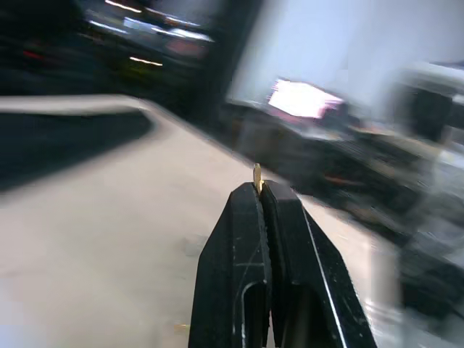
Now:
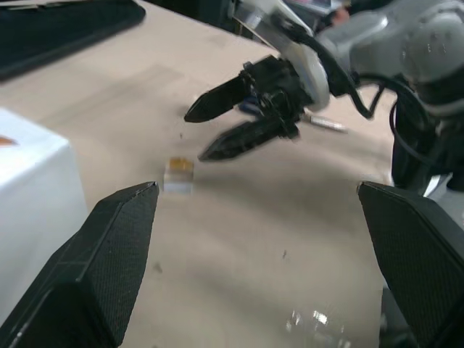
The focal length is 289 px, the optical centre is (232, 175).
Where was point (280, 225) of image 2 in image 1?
out of view
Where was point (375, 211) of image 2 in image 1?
on the gripper
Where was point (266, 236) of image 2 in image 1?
out of view
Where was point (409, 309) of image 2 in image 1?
on the gripper
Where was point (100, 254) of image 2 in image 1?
on the gripper
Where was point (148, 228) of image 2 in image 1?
on the gripper
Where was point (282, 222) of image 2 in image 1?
out of view
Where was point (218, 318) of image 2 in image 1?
out of view
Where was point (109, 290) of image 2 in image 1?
on the gripper
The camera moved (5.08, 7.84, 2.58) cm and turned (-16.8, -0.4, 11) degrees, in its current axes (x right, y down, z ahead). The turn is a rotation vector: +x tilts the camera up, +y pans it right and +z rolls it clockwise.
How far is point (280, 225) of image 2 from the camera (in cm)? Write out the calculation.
In image 1: out of view, so can't triangulate
Depth by eye: about 27.7 cm
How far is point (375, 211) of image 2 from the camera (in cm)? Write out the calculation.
In image 1: it moves with the camera, so can't triangulate
Depth by eye: about 9.1 cm
